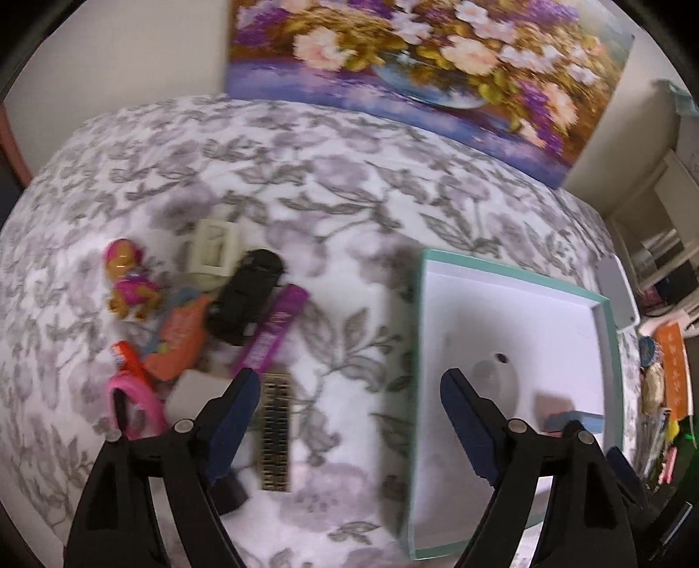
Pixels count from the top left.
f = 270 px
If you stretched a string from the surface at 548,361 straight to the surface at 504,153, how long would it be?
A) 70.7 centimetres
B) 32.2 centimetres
B) 32.2 centimetres
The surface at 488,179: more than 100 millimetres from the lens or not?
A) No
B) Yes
B) Yes
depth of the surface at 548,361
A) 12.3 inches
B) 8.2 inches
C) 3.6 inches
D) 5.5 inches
B) 8.2 inches
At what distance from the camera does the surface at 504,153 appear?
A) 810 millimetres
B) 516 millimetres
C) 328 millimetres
C) 328 millimetres
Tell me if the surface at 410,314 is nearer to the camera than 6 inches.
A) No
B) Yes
A) No
